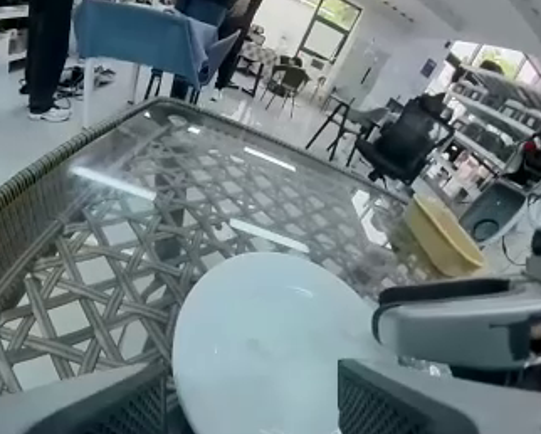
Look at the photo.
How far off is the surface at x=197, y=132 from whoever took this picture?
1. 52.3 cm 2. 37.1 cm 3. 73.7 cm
2. 37.1 cm
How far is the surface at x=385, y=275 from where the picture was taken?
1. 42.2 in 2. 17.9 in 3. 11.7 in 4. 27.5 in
3. 11.7 in
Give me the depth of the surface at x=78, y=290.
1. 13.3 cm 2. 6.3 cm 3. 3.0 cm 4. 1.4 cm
1. 13.3 cm
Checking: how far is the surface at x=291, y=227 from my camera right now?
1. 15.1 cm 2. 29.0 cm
2. 29.0 cm
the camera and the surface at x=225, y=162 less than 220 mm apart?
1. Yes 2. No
2. No
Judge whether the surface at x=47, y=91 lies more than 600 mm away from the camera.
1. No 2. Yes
2. Yes
